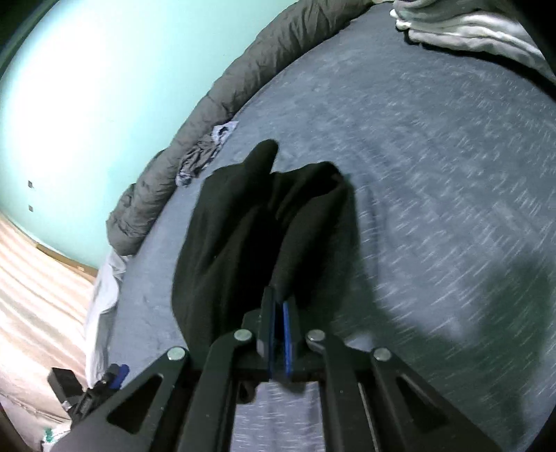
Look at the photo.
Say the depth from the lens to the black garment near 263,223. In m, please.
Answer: 0.174 metres
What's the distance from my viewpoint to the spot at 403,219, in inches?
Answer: 6.1 inches
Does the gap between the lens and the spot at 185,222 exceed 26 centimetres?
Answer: yes
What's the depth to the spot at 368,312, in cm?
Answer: 14.5 centimetres
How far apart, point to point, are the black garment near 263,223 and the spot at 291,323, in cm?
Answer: 10.0 centimetres
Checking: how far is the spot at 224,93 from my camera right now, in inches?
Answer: 24.2 inches
